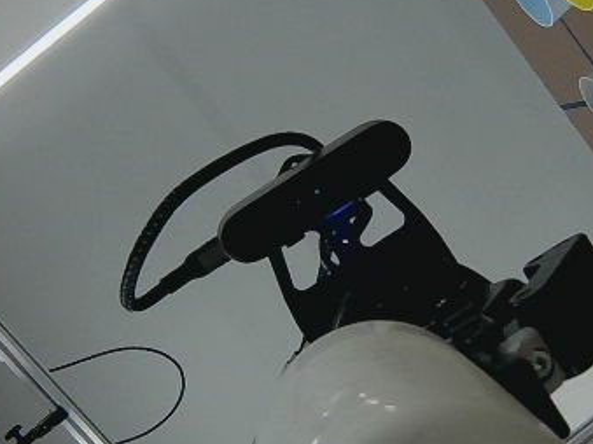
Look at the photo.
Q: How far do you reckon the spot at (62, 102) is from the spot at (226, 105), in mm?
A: I'd say 450 mm.
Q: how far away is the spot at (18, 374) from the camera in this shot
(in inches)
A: Roughly 51.4 in.
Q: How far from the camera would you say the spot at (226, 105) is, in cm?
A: Approximately 234.8 cm.
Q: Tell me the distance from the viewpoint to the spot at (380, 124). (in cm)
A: The spot at (380, 124) sits about 31.2 cm away.
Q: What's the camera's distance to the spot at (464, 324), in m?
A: The spot at (464, 324) sits about 0.300 m away.
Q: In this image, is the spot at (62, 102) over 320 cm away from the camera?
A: no
